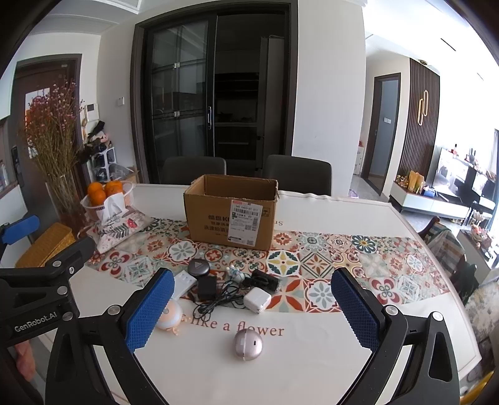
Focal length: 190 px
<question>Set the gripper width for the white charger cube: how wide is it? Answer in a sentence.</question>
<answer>From the image, the width of the white charger cube is estimated at 4.8 cm.</answer>
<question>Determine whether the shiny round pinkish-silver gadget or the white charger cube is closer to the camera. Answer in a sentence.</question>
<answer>Between the shiny round pinkish-silver gadget and the white charger cube, the one that comes first in depth is the shiny round pinkish-silver gadget.</answer>
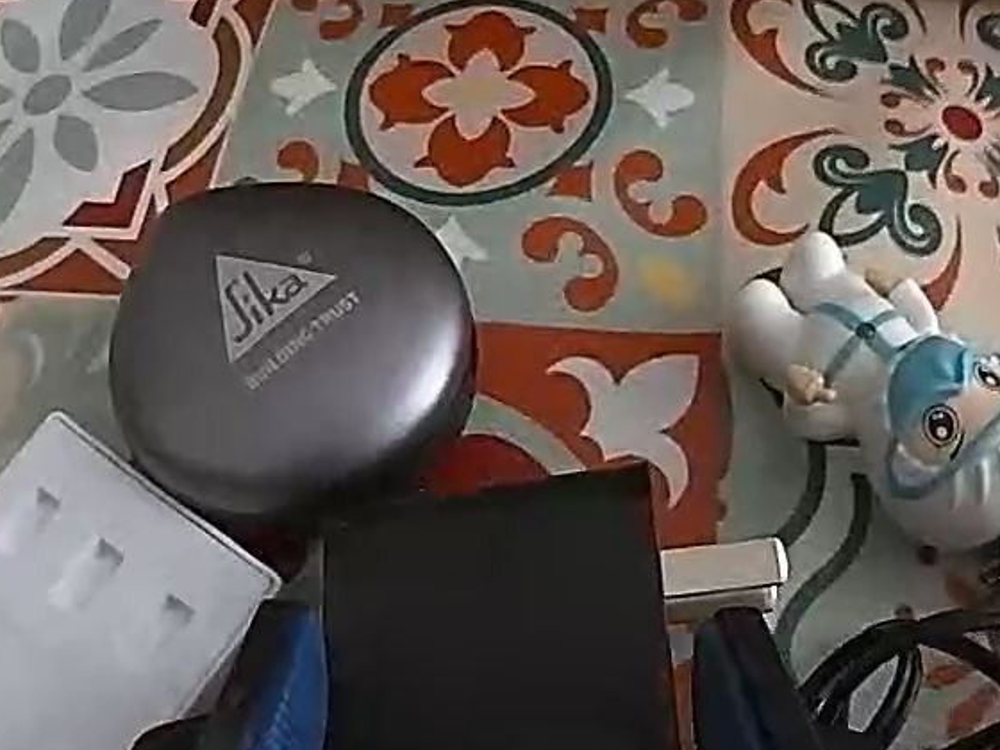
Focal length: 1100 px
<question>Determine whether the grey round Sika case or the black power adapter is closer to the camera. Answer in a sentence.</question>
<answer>Between the grey round Sika case and the black power adapter, the one that comes first in depth is the black power adapter.</answer>
